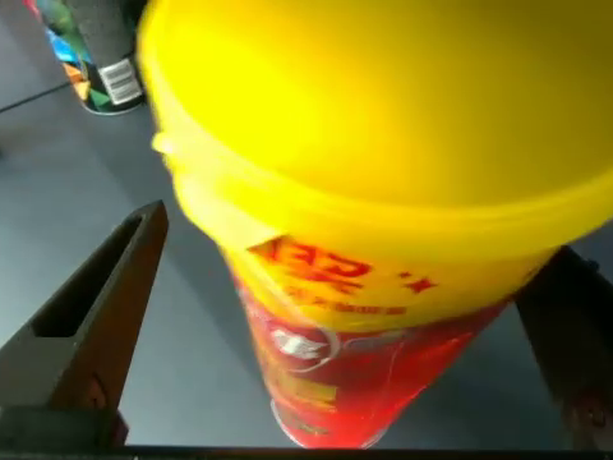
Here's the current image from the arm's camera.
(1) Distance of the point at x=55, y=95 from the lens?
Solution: 380 millimeters, roughly.
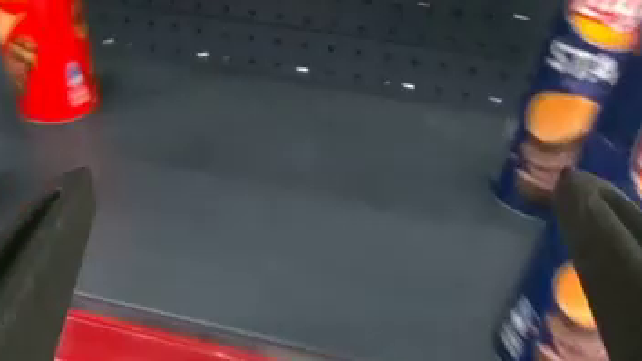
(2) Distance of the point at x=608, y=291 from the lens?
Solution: 110 millimeters, roughly.
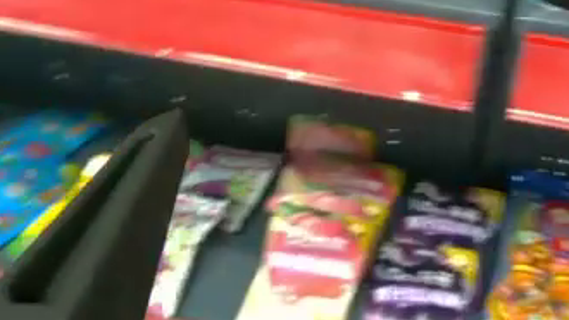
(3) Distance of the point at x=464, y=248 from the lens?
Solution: 608 millimeters, roughly.
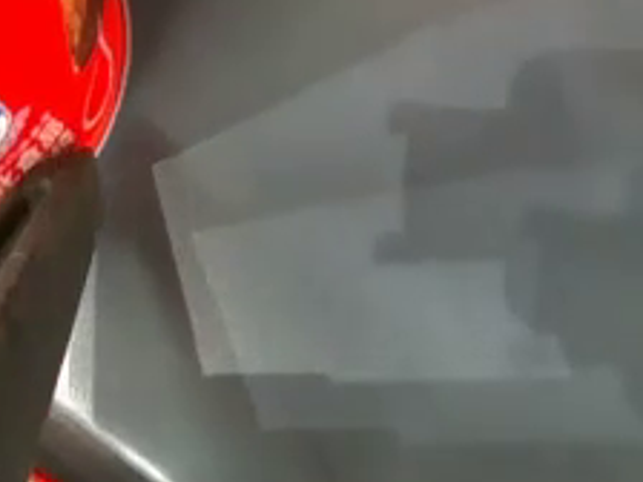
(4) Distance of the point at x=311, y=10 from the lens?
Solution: 150 millimeters, roughly.
